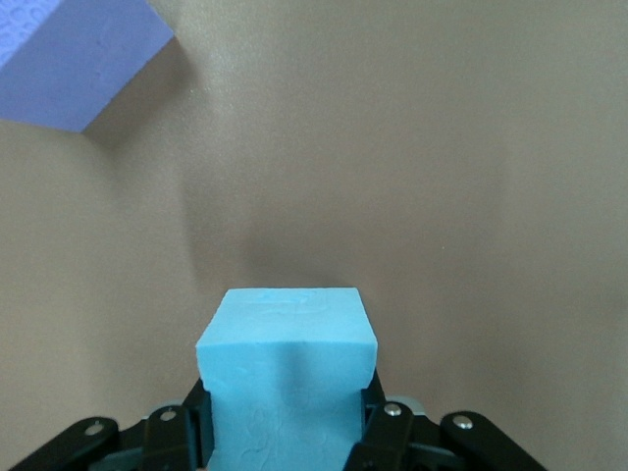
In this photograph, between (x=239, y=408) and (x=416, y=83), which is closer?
(x=239, y=408)

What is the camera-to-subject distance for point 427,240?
17.9 centimetres

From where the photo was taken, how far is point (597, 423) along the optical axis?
0.661ft

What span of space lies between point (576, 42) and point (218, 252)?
0.185m

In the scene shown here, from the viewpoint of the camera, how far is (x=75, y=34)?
11.8 cm

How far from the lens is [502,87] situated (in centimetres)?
16.8

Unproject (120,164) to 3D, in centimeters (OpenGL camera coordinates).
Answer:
(-8.7, 3.2, -16.7)

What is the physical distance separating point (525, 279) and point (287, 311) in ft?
0.390

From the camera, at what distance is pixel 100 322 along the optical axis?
0.178m

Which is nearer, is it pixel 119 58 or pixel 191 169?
pixel 119 58

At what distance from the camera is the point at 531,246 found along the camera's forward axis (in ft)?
0.596

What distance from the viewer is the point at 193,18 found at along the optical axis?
0.158 meters

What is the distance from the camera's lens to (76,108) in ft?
0.484

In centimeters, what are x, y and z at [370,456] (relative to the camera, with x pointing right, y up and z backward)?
(1.2, -5.1, -8.7)

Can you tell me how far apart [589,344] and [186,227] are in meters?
0.209

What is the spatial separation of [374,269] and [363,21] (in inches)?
4.31

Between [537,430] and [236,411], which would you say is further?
[537,430]

